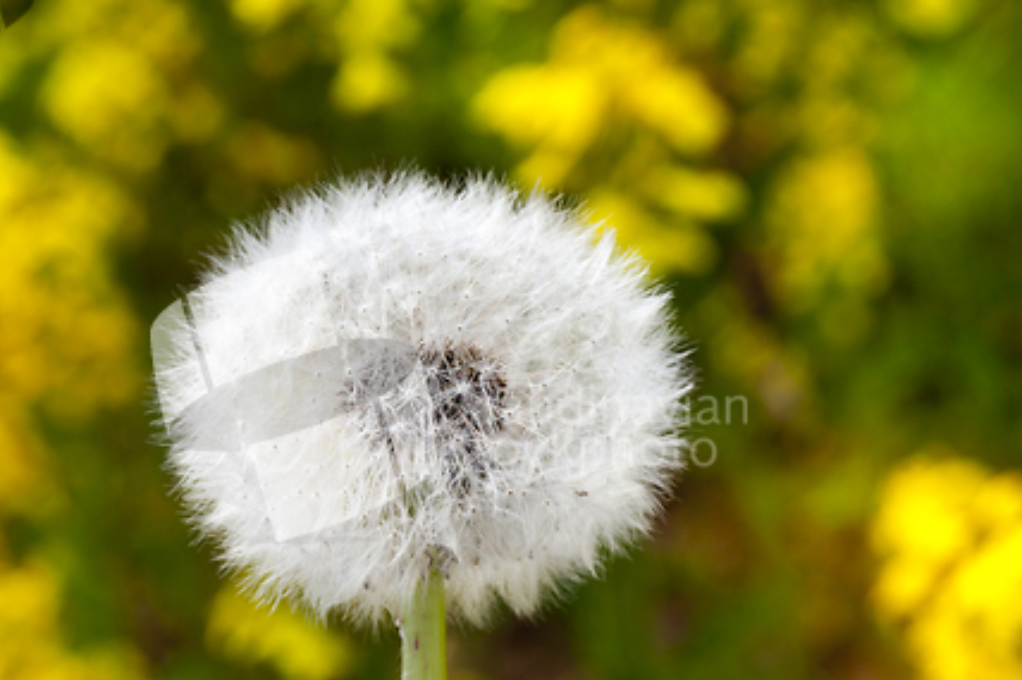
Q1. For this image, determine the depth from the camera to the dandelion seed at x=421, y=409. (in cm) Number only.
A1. 11.7

